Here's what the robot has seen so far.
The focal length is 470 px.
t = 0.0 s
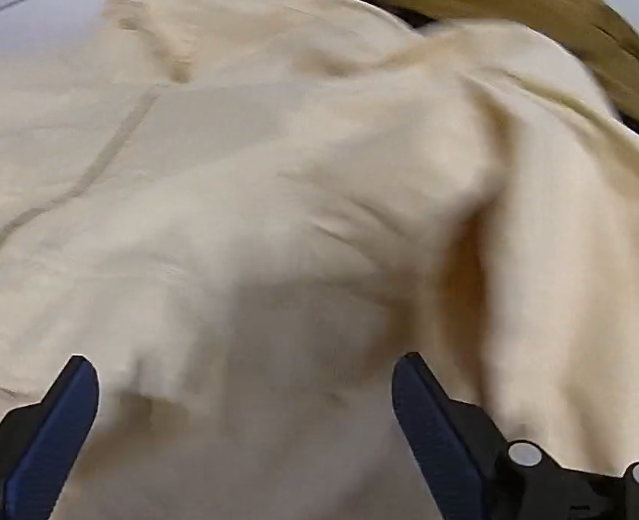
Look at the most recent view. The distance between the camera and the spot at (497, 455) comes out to 7 centimeters.
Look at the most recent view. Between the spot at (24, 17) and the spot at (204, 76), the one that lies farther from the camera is the spot at (24, 17).
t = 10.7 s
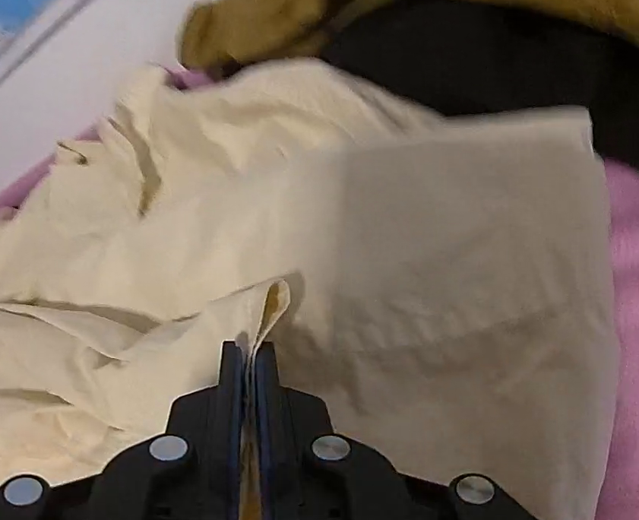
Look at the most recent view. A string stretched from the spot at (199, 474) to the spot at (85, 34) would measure 32 centimeters.
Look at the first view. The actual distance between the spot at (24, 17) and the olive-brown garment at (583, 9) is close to 56 centimeters.
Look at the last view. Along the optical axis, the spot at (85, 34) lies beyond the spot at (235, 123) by 7 centimeters.
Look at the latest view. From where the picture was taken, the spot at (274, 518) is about 6 centimeters away.
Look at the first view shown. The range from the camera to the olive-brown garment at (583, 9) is 25 centimeters.
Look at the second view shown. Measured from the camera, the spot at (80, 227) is 29 centimeters away.
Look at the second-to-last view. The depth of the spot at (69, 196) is 26 centimeters.
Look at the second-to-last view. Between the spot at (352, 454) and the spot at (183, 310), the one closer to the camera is the spot at (352, 454).
